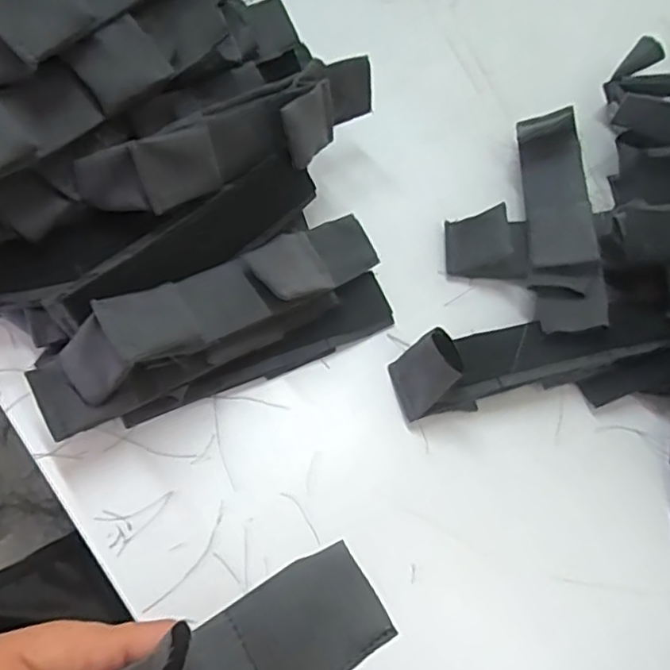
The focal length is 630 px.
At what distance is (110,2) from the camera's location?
386mm

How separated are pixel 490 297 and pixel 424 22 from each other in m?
0.281

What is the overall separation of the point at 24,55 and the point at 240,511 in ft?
0.960

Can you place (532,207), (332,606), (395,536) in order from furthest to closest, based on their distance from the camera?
(532,207) → (395,536) → (332,606)

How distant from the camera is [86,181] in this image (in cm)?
39.2

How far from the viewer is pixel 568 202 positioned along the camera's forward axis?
18.41 inches

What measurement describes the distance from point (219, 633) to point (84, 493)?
0.186 metres

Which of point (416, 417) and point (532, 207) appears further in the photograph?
point (532, 207)

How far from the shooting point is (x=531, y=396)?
17.49 inches

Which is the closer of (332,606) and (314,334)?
(332,606)

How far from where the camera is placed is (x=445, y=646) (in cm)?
37.6

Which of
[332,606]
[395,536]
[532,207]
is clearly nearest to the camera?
[332,606]

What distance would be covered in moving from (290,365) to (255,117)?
169 millimetres

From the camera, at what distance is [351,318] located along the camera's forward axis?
44.6 centimetres

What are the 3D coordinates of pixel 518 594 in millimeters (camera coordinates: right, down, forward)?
(114, 161, 394)

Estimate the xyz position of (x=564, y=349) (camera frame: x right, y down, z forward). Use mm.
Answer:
(157, 10, 434)

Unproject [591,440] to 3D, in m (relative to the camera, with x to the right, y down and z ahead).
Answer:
(0.178, 0.073, 0.440)

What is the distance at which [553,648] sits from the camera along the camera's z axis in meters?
0.381

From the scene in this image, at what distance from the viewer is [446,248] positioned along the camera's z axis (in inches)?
19.24

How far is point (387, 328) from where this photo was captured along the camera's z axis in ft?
1.508

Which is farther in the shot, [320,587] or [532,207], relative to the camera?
[532,207]

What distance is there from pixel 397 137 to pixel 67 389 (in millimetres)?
329

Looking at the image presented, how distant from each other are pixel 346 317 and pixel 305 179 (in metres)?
0.102
